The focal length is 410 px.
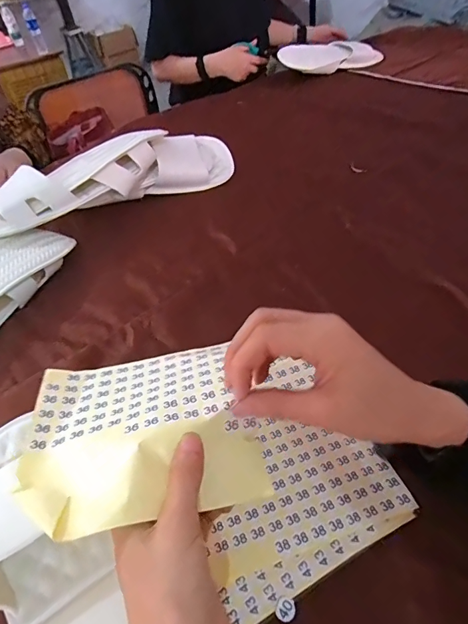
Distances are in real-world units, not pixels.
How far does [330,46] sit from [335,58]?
30 millimetres

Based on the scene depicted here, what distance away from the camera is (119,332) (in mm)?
468

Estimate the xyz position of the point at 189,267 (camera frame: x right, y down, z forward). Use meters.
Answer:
(-0.060, -0.061, 0.553)

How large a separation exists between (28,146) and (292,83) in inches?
27.29

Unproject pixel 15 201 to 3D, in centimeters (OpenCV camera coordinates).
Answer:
(-30.0, -15.1, 55.6)

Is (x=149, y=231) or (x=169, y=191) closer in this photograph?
(x=149, y=231)

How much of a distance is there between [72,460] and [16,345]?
0.267 metres

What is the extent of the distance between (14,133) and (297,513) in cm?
101.8

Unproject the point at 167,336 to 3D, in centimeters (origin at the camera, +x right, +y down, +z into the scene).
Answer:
(-7.5, 2.8, 46.2)

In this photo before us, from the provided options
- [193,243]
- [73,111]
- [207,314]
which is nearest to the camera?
[207,314]

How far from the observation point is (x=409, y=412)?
0.254 meters

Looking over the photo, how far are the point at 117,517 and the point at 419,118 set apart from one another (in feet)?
3.331

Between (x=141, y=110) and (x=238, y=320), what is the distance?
1216 mm

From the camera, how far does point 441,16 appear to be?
179.0 cm

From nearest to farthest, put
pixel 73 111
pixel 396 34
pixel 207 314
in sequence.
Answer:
1. pixel 207 314
2. pixel 396 34
3. pixel 73 111

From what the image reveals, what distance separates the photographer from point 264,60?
3.622 feet

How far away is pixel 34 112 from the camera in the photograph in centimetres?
126.0

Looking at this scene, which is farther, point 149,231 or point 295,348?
point 149,231

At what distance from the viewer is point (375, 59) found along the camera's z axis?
3.576 ft

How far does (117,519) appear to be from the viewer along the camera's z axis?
0.760 ft

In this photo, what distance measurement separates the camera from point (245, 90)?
1.156 metres

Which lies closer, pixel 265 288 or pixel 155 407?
pixel 155 407

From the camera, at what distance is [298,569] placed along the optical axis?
0.924ft
